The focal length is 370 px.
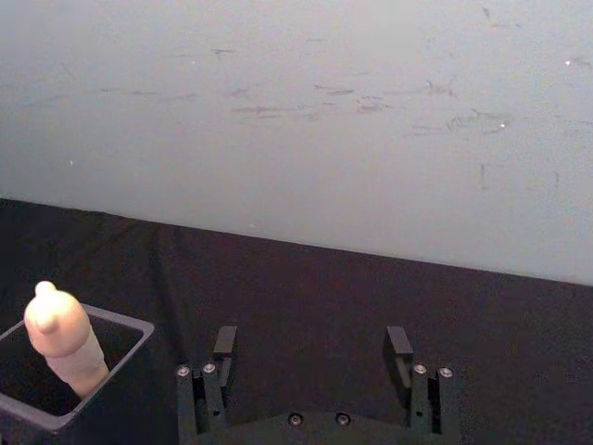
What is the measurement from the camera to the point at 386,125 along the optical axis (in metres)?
0.359

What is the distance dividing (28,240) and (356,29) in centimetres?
48.5

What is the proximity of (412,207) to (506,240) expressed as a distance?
0.329ft

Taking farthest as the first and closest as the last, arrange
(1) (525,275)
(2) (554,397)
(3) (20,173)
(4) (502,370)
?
(3) (20,173), (1) (525,275), (4) (502,370), (2) (554,397)

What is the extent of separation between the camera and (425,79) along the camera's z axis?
0.329 metres

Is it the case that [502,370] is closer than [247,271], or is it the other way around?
[502,370]

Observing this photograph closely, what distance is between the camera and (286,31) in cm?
34.8

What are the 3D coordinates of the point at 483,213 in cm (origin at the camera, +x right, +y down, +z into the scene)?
(19.2, -0.9, 37.0)

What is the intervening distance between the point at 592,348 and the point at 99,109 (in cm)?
58.0

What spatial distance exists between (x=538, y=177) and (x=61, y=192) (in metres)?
0.635

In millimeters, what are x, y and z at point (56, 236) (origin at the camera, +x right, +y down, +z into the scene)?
(-321, 19, 487)

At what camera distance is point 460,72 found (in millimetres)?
318

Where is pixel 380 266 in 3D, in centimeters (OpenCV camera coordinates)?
(9.4, 4.8, 40.0)

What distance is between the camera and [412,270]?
0.390 m

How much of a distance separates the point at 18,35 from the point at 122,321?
0.483m

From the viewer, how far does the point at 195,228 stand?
1.588 ft

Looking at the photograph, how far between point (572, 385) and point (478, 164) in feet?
0.645

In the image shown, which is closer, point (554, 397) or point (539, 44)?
point (554, 397)

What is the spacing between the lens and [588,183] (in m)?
0.326

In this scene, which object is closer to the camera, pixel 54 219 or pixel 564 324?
pixel 564 324

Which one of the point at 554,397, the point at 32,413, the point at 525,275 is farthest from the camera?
the point at 525,275

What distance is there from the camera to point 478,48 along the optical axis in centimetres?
30.5

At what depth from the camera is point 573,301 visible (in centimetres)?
34.0
